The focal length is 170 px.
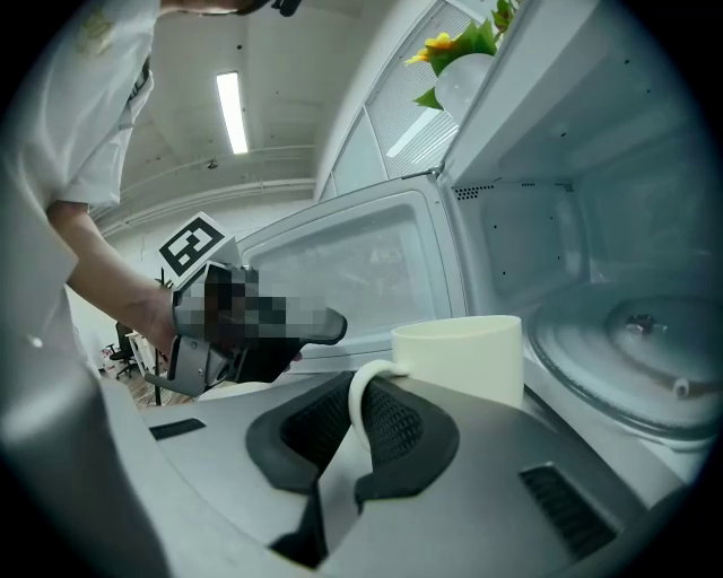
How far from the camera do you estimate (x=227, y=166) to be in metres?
2.05

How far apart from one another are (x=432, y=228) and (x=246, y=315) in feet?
0.68

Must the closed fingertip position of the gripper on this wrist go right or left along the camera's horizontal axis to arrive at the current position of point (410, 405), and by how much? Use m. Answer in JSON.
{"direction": "right", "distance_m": 0.029}

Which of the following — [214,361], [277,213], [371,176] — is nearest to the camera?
[214,361]

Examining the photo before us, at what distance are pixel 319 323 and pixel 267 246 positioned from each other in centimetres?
18.8

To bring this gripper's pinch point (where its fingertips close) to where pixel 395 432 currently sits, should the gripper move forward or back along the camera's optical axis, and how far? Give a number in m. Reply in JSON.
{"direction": "back", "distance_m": 0.041}

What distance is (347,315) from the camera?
239 millimetres

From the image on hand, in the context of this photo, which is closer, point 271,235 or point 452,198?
point 452,198

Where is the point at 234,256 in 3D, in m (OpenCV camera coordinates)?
(-0.115, -0.027, 0.135)

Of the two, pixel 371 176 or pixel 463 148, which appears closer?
pixel 463 148

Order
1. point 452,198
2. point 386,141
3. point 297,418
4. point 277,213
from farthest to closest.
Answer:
1. point 277,213
2. point 386,141
3. point 452,198
4. point 297,418

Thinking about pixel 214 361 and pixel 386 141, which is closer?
pixel 214 361

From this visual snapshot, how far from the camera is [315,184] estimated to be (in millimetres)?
2777

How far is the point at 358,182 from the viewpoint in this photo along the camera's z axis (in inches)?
60.24

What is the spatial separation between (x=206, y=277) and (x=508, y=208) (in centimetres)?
34.2

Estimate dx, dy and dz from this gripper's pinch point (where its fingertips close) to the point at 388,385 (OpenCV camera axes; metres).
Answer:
(0.022, 0.000, -0.023)

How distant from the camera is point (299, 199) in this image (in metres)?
3.01

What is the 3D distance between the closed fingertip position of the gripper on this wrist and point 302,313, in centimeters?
4.9

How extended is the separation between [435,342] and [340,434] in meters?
0.08

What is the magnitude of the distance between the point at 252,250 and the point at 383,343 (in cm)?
24.9

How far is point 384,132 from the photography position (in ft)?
3.33

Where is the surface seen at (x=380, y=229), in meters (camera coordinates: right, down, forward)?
(0.026, -0.074, 0.215)

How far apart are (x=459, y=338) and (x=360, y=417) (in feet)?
0.24

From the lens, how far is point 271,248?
241mm

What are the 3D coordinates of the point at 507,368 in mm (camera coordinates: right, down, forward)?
(81, 45, 70)

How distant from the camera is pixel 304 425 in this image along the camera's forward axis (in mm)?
60

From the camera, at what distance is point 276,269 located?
252 mm
